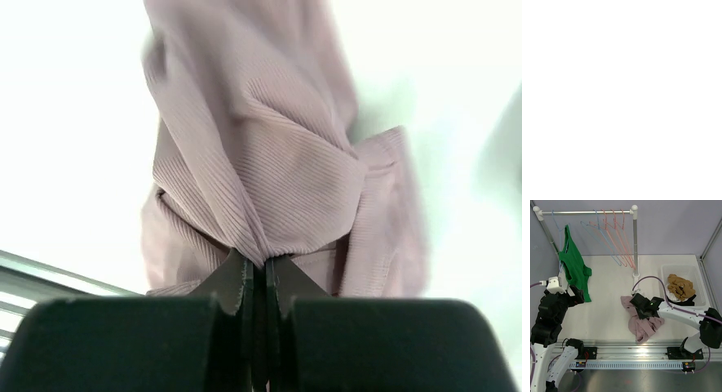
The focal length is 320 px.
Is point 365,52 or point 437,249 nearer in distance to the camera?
point 365,52

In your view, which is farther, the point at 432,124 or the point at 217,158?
the point at 432,124

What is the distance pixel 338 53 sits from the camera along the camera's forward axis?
0.718 ft

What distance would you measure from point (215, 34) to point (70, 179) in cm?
15.8

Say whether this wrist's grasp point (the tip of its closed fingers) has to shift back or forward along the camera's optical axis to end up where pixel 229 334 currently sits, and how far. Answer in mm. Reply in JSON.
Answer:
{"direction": "back", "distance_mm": 101}

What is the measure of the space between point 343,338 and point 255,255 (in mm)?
82

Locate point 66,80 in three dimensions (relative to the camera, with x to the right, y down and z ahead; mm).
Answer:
(-141, -85, 224)

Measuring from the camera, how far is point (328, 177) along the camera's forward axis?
0.172m

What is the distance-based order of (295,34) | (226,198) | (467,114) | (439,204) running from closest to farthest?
(226,198) → (295,34) → (467,114) → (439,204)

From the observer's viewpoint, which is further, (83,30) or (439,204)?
(439,204)

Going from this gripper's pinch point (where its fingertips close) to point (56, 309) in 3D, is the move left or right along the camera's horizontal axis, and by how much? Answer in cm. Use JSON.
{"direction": "left", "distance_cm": 2.1}

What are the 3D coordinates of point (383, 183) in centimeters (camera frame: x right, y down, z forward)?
(8.6, -1.2, 22.9)

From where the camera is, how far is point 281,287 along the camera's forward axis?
0.086m

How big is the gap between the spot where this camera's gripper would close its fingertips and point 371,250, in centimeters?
11.3

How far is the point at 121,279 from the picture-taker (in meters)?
0.271

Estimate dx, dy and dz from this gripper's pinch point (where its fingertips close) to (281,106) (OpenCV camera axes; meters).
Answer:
(0.011, -0.072, 0.031)

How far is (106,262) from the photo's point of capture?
0.874 feet

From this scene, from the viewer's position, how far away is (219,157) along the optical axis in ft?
0.469

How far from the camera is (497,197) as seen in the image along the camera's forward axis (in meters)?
0.254

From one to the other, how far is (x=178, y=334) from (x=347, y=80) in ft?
0.740

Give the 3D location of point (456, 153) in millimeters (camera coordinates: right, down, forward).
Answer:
(148, -35, 244)

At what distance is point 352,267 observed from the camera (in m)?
0.218

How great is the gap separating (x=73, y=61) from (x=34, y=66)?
1.09 inches

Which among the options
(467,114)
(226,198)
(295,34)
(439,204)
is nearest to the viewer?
(226,198)

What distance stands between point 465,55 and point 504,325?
0.790ft

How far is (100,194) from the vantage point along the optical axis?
0.817ft

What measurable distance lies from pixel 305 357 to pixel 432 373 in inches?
0.48
